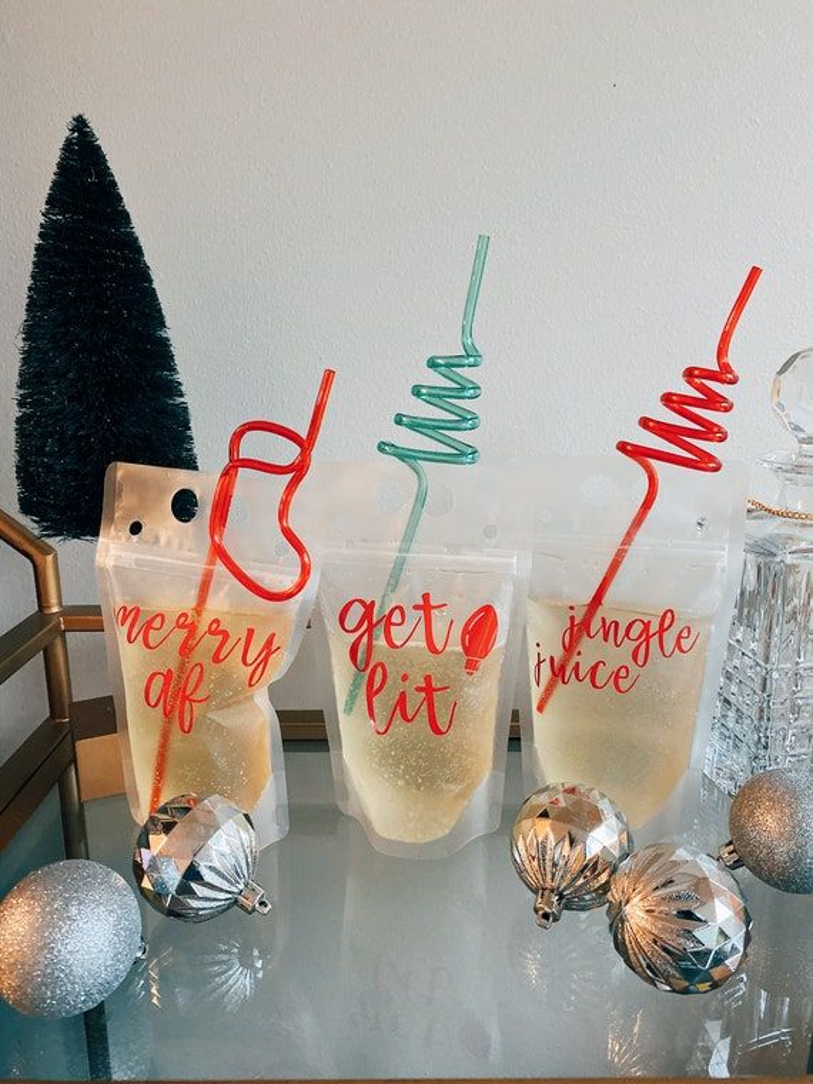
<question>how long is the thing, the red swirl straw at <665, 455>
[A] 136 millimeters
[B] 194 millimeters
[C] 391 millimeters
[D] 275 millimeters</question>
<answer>D</answer>
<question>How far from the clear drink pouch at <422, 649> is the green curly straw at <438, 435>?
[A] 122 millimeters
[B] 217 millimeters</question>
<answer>A</answer>
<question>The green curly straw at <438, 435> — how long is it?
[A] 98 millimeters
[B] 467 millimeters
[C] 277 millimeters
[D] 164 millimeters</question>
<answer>C</answer>
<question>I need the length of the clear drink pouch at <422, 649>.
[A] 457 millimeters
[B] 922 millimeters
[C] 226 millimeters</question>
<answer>C</answer>
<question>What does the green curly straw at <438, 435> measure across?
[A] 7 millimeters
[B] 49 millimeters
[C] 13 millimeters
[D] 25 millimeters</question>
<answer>B</answer>
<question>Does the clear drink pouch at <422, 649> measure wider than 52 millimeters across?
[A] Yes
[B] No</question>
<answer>A</answer>
